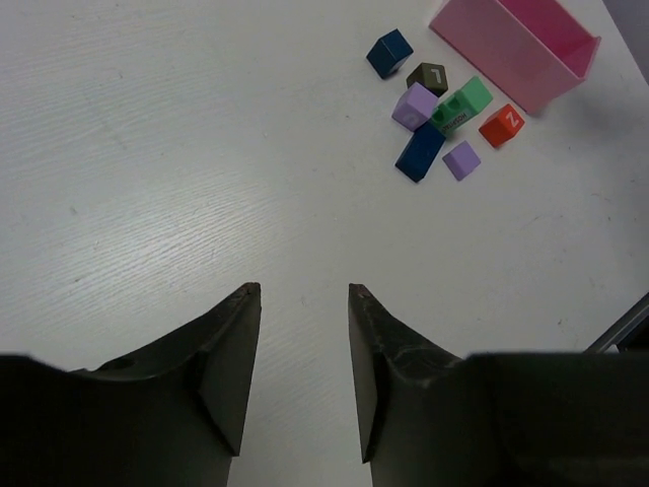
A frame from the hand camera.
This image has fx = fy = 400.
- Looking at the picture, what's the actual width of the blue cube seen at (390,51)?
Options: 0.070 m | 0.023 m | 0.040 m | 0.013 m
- 0.040 m
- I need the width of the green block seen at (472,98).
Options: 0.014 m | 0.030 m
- 0.030 m
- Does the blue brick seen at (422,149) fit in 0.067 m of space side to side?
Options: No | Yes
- Yes
